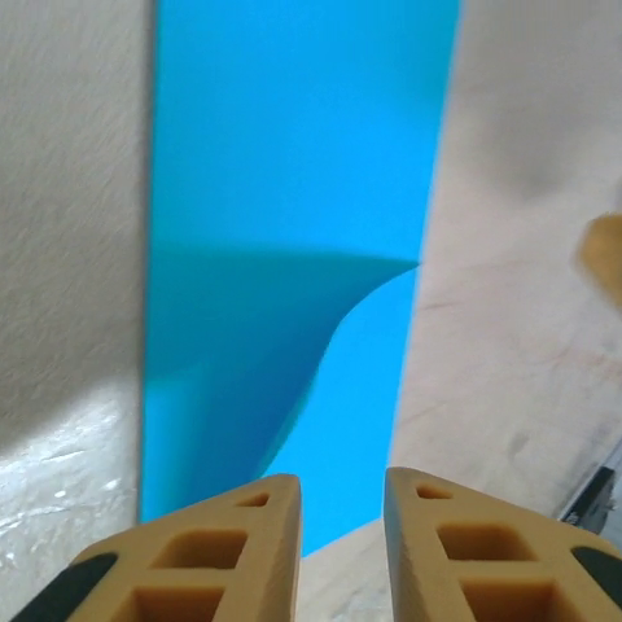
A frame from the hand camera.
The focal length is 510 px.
Aiming the end effector at the teal paper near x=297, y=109 requires, in the camera image, a move up.
Counting only the direction the gripper points, the teal paper is ahead of the jaw tips by 6.1cm.
Compared with the fingertips, the teal paper sits off to the side by 1.0cm left.
